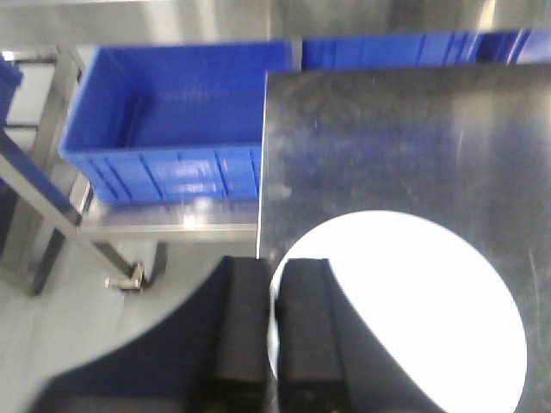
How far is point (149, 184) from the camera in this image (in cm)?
87.1

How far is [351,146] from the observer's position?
1.418 feet

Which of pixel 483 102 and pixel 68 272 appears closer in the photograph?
pixel 483 102

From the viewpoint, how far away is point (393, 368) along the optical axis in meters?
0.073

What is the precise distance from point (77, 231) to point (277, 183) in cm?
62.9

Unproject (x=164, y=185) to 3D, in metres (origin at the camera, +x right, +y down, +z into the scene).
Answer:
(-0.205, -0.001, 0.875)

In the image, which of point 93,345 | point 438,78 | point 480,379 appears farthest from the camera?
point 93,345

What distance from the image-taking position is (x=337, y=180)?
1.348 feet

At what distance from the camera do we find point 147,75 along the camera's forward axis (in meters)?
1.054

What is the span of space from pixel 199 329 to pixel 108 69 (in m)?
1.022

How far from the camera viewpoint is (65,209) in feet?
2.764

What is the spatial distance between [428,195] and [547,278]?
111 mm

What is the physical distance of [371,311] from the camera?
0.337 meters

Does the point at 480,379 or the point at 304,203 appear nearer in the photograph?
the point at 480,379

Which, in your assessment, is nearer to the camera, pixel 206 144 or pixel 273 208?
pixel 273 208

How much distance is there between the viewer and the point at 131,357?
68mm

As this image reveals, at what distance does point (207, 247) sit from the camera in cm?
130.6

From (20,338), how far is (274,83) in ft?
3.740

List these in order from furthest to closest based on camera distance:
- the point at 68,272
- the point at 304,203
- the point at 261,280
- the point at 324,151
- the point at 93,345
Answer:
1. the point at 68,272
2. the point at 93,345
3. the point at 324,151
4. the point at 304,203
5. the point at 261,280

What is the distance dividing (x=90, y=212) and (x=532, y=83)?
819 mm

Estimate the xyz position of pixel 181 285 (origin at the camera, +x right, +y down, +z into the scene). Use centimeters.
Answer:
(-24.1, 29.0, 124.7)

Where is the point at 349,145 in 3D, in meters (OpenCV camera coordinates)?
(0.087, -0.041, 0.433)

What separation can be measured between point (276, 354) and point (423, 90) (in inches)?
17.33
